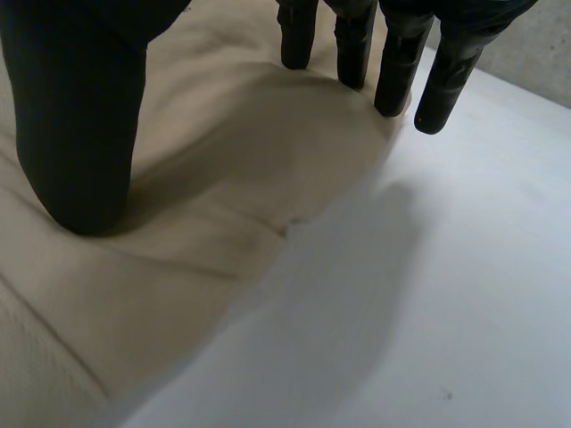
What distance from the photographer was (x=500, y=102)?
1.271ft

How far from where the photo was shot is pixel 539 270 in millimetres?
153

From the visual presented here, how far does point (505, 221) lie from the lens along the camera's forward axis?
0.564 feet

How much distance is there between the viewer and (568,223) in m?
0.189

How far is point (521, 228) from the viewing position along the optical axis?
0.563 feet

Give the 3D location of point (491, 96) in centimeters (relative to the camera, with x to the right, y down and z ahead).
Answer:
(24.1, -13.2, 40.2)

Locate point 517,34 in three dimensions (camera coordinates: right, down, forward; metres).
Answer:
(0.322, -0.242, 0.475)

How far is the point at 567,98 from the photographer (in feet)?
1.511

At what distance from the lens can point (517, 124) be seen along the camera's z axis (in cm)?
32.9

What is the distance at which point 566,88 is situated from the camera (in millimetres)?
458

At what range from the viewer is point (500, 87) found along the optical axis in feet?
1.486
